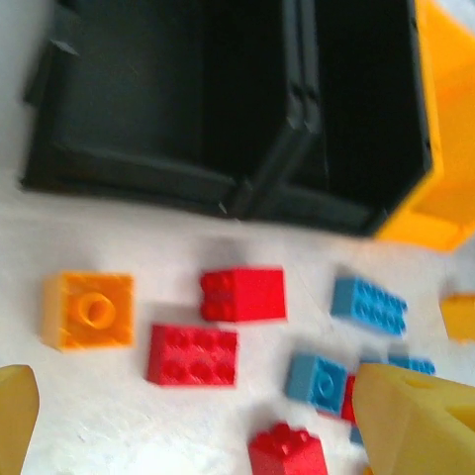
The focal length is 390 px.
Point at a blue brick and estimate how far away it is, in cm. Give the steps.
Location: (317, 380)
Edges: (289, 373), (345, 391)
Span in pixels = √((345 - 289)² + (391 - 373)²) = 59 px
True span ≈ 3.9 cm
Depth = focal length · true span / span in pixels = 390 · 3.9 / 59 = 25.8 cm
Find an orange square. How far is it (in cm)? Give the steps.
Location: (88, 306)
Edges: (88, 273), (88, 347)
Span in pixels = 347 - 273 = 74 px
True span ≈ 3.1 cm
Depth = focal length · true span / span in pixels = 390 · 3.1 / 74 = 16.3 cm
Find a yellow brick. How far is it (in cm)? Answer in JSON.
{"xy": [468, 312], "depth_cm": 36.4}
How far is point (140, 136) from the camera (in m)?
0.229
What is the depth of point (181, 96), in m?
0.250
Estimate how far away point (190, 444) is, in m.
0.220
